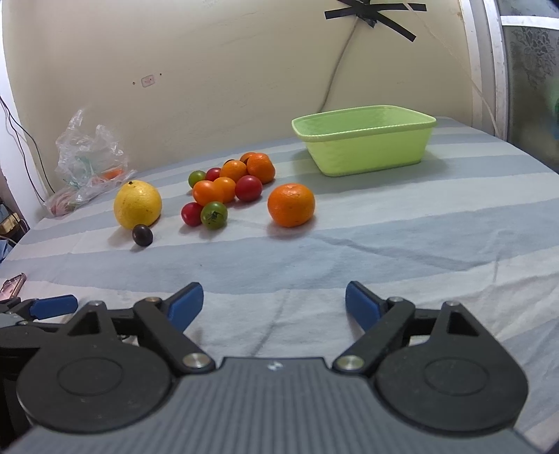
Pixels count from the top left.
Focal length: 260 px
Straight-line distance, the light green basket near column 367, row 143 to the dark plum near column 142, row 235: 0.25 meters.
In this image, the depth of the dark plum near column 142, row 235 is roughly 0.25 meters.
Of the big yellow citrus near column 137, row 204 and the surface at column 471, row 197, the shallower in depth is the surface at column 471, row 197.
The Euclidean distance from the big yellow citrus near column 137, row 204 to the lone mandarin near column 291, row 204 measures 0.18 meters.
